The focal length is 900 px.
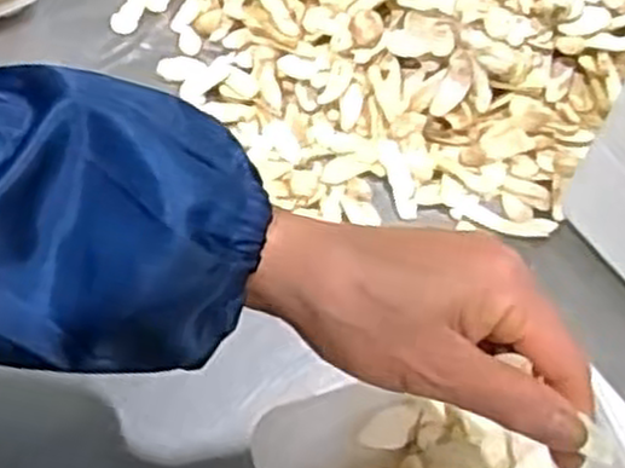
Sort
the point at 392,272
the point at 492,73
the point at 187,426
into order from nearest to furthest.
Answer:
the point at 392,272 → the point at 187,426 → the point at 492,73

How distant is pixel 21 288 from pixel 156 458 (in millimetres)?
244

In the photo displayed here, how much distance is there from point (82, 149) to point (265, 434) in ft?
0.529

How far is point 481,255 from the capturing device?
327 millimetres

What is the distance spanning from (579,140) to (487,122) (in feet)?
0.201

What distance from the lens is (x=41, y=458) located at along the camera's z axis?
533 millimetres

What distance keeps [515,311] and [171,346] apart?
4.74 inches

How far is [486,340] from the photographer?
0.341 meters

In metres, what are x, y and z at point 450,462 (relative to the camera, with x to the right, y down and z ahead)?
(0.058, 0.097, 0.414)

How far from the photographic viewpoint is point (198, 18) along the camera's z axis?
0.695 metres

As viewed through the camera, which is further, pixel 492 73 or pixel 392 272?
pixel 492 73

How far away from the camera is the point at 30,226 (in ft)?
1.023

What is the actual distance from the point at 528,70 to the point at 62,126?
421 mm

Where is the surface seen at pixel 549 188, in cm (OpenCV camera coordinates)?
(16.0, -3.3, 64.1)

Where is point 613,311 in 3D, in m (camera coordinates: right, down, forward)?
(0.185, 0.046, 0.596)

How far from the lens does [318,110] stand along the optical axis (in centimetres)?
65.4

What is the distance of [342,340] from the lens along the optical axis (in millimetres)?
322

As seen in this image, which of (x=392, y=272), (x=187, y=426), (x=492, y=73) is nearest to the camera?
(x=392, y=272)

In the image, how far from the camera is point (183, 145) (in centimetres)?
31.4

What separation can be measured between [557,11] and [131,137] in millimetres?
407

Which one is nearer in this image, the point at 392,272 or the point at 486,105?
the point at 392,272

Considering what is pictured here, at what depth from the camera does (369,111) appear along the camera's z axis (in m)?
0.642
